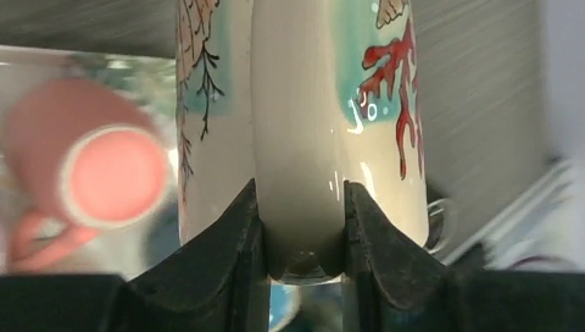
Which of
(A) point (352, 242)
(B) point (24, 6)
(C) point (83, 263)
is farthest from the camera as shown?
(C) point (83, 263)

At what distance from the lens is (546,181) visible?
0.776 m

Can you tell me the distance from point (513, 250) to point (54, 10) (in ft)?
2.220

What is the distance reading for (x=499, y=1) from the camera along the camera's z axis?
60.1cm

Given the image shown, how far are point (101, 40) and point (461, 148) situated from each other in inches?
17.13

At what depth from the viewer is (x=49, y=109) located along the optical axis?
286 millimetres

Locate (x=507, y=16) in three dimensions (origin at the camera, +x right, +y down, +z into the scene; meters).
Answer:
(0.262, -0.182, 0.617)

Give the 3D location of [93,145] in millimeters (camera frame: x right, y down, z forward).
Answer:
(-97, -10, 262)

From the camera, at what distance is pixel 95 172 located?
266mm

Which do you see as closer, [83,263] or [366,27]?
[366,27]

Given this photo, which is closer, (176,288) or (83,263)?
(176,288)

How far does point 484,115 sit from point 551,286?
65.0cm

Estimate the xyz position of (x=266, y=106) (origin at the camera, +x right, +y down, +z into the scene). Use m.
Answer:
(-0.006, -0.014, 0.121)

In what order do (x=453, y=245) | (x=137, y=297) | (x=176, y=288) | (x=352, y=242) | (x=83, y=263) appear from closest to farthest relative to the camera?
(x=137, y=297) → (x=176, y=288) → (x=352, y=242) → (x=83, y=263) → (x=453, y=245)

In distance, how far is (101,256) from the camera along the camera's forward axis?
1.177 ft

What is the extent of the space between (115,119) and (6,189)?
4.63 inches

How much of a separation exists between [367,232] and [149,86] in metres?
0.307

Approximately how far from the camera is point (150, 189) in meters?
0.285

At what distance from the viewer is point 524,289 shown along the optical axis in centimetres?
3.4

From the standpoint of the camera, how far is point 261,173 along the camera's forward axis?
0.119 m

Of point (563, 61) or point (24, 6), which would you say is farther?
point (563, 61)

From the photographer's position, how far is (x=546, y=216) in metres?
0.803

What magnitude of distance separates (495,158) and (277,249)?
2.034ft
